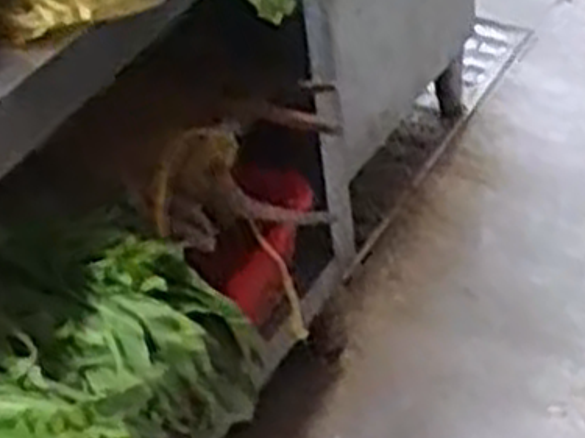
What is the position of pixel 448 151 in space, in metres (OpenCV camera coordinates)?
(0.278, -0.119, 2.196)

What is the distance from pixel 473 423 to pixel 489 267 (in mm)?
270

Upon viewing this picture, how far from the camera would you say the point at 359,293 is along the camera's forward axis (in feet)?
6.596

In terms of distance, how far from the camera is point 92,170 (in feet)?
4.912

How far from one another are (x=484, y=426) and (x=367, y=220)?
1.402 ft

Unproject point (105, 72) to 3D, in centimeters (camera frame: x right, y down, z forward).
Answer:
(-16.4, -13.0, 111.5)

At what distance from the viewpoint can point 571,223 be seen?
1.929 metres

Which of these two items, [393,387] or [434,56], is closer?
[393,387]

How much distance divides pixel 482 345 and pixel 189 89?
715 mm

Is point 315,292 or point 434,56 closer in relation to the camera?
point 315,292

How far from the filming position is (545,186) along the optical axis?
2.005 metres

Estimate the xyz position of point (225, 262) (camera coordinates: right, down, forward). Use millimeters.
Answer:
(-76, 50, 1449)

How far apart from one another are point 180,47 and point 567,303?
83.3cm

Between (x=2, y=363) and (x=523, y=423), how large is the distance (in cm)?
88.6

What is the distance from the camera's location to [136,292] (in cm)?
118.6

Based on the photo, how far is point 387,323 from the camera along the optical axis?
6.820 feet

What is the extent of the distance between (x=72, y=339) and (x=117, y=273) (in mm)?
71

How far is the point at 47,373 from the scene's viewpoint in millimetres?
1154

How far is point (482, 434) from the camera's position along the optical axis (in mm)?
1753

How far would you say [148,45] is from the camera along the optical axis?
4.221 ft
